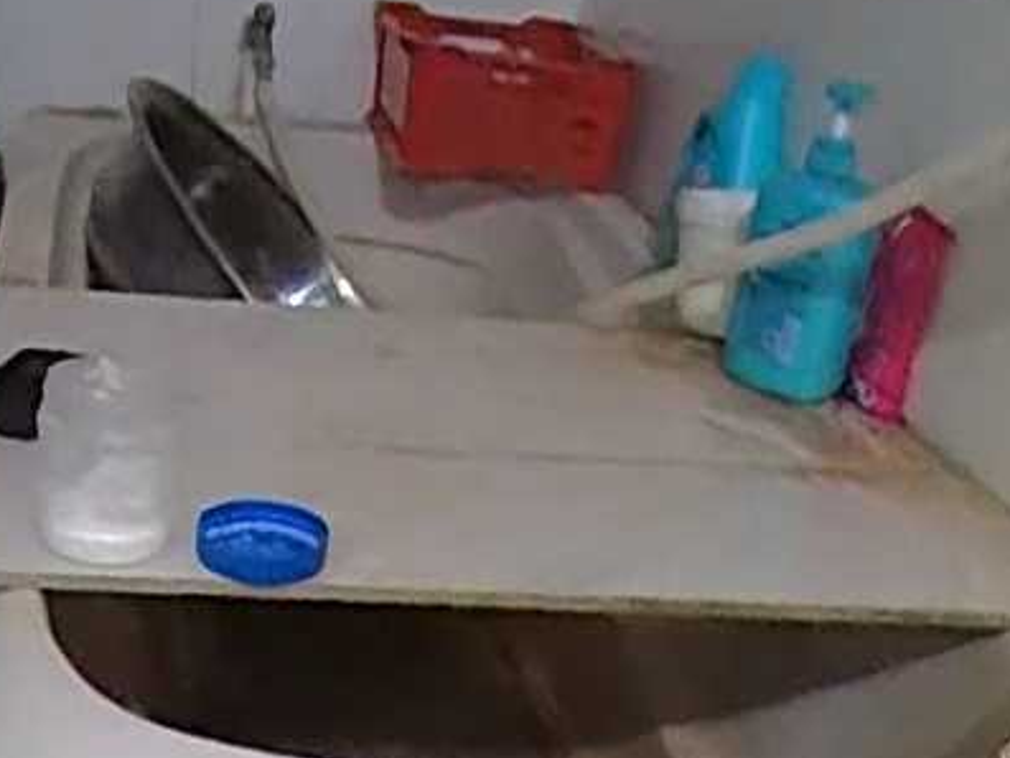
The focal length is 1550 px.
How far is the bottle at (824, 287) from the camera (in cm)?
115.8
